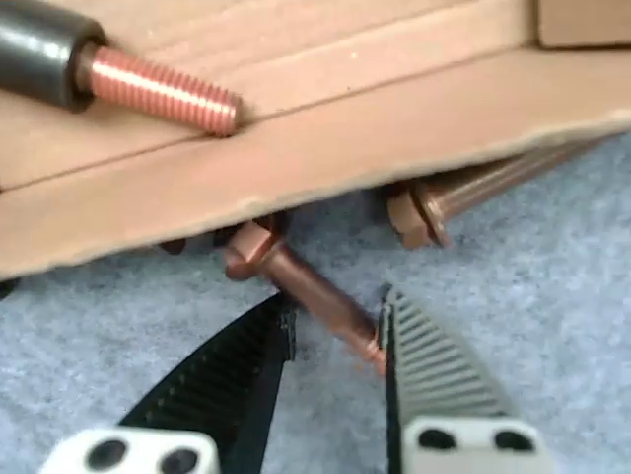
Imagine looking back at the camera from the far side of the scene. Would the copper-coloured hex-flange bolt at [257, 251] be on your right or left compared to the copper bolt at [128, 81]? left
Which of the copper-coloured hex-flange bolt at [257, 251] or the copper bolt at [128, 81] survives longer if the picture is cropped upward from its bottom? the copper bolt
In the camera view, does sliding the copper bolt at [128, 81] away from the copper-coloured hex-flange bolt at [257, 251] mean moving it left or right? left
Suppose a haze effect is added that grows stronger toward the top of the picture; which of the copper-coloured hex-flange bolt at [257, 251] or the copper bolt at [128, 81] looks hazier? the copper bolt
